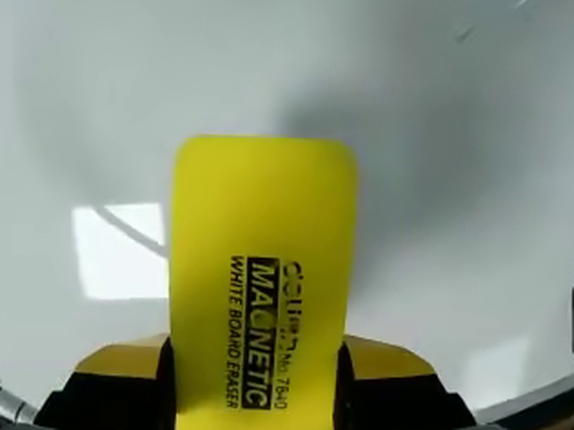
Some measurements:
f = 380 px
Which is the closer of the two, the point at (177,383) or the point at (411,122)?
the point at (177,383)
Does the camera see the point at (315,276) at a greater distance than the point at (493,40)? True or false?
false
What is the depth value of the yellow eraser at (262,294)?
3.6 in
